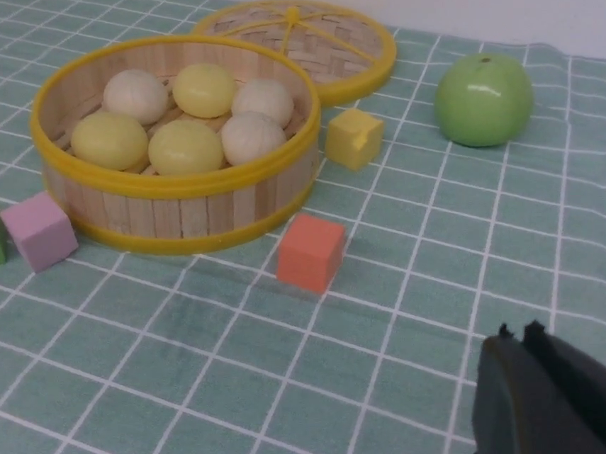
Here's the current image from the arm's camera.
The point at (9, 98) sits 65.2 cm from the camera.
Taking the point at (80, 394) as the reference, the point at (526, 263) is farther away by 10.2 cm.
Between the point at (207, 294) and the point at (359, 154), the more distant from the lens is the point at (359, 154).
